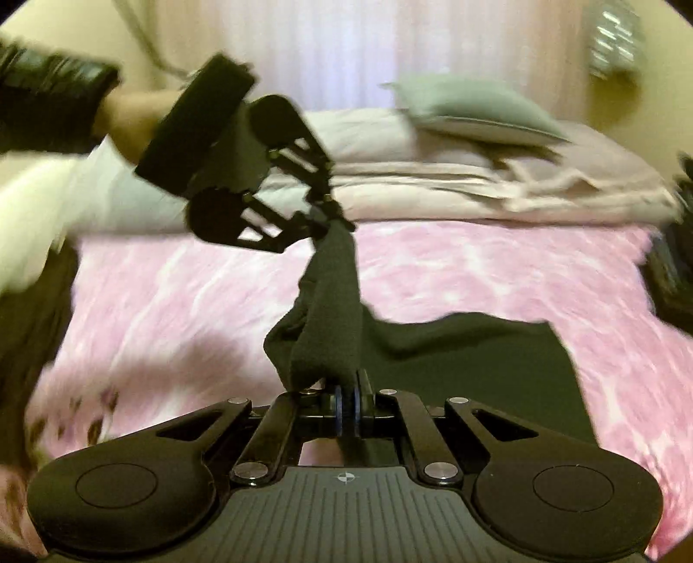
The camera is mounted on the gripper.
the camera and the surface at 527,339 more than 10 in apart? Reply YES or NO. YES
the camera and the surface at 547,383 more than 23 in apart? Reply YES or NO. NO
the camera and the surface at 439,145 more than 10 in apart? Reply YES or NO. YES
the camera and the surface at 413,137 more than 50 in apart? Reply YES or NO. NO
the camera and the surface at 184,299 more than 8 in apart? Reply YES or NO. YES
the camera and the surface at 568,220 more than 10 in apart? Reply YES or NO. YES
